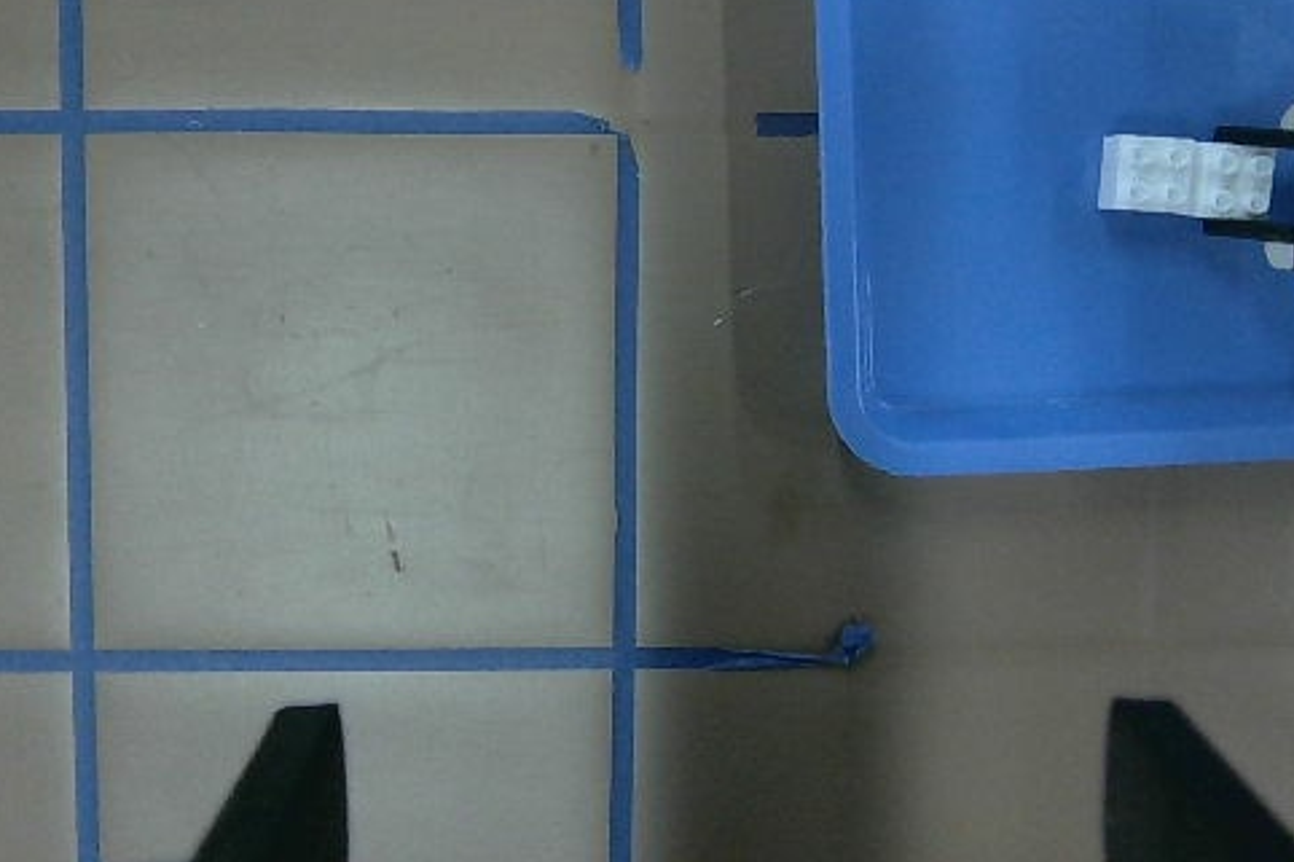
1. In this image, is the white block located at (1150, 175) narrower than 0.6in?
No.
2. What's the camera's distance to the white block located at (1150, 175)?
It's 20.8in away.
